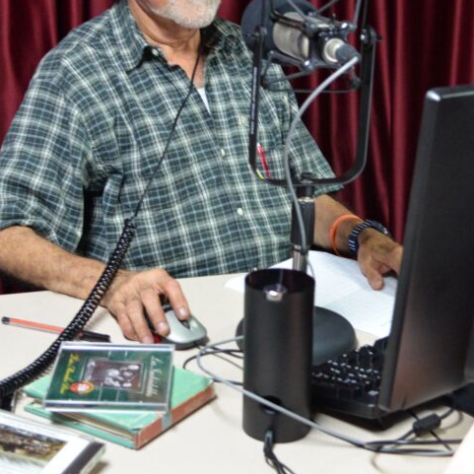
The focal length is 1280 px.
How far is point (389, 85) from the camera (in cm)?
259.9
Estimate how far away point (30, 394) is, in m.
1.414
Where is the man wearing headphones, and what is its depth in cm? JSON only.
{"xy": [154, 117], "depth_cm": 200.3}
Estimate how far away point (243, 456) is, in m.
1.310
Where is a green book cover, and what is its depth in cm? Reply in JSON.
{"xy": [128, 422], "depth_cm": 132.5}
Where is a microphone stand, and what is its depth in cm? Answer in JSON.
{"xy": [307, 182], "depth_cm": 137.4}
